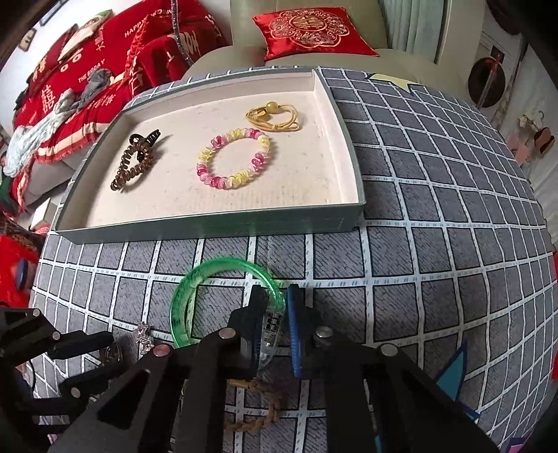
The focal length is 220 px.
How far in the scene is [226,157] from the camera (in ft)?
0.594

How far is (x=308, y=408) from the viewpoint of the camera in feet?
0.323

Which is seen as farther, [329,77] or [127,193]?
[329,77]

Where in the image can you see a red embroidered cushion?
(310, 29)

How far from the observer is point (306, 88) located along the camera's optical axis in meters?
0.223

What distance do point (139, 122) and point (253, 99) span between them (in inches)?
7.20

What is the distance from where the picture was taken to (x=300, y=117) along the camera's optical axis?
200 millimetres

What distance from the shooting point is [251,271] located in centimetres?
13.6

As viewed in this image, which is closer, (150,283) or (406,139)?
(150,283)

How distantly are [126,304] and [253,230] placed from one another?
4.69 inches

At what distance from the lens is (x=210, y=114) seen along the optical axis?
221mm

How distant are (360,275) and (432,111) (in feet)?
0.943

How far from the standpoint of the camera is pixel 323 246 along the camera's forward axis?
0.141 m

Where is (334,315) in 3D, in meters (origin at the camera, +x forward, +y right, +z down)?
(0.121, 0.037, 0.047)

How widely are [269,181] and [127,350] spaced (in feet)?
0.581

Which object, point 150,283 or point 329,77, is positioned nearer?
point 150,283

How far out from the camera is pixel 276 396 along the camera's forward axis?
0.103 m

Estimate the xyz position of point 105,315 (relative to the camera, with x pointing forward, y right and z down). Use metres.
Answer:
(0.133, -0.144, 0.067)
